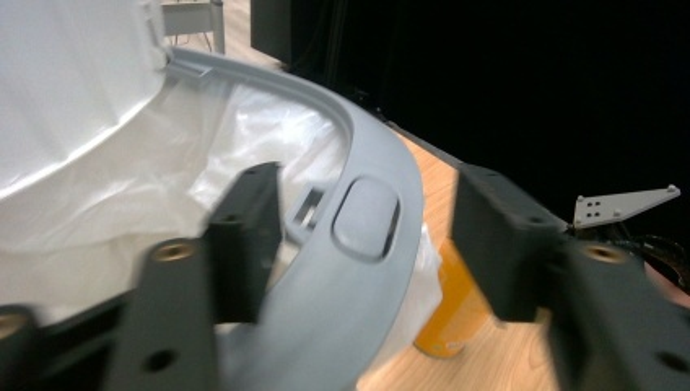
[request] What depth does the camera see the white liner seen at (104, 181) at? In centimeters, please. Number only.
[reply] 22.2
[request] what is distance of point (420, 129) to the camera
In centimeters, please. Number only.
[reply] 155.0
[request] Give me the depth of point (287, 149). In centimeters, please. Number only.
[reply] 20.1
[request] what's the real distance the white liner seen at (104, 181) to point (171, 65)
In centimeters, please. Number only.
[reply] 8.6
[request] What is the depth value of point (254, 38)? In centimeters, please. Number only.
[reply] 211.2
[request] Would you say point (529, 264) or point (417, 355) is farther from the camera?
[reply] point (417, 355)
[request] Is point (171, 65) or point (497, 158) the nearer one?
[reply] point (171, 65)
